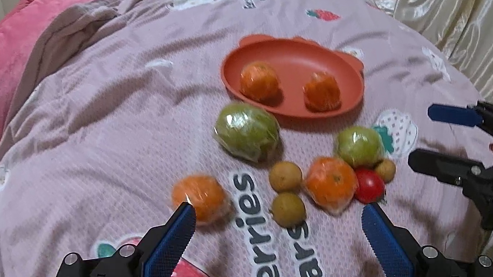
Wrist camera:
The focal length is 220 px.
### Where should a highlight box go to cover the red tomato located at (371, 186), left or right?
right

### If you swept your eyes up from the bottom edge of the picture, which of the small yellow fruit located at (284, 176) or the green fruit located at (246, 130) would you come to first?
the small yellow fruit

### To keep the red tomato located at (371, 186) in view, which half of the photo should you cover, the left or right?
left

